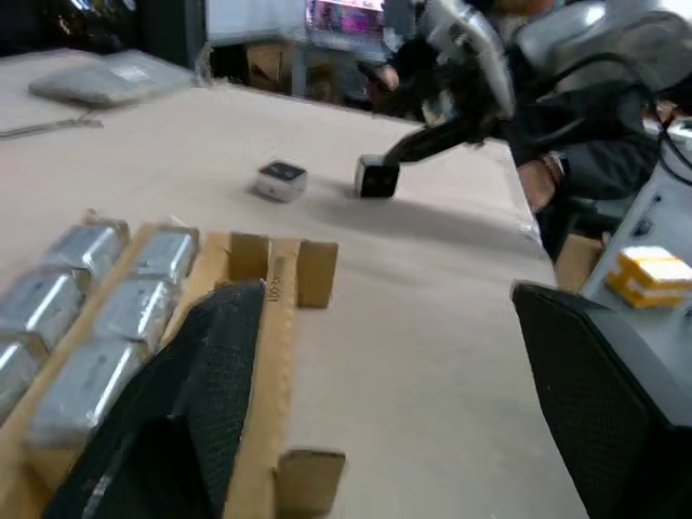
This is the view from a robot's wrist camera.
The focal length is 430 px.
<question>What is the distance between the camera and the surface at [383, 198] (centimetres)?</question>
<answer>43.6 cm</answer>
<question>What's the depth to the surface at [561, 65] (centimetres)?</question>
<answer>33.7 cm</answer>
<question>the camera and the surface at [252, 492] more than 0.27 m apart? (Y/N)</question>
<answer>N</answer>
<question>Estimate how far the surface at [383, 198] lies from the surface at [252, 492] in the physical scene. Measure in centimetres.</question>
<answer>33.1 cm</answer>
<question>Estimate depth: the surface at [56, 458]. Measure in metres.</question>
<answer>0.151 m</answer>
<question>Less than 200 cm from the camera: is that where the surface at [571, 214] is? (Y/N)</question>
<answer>Y</answer>
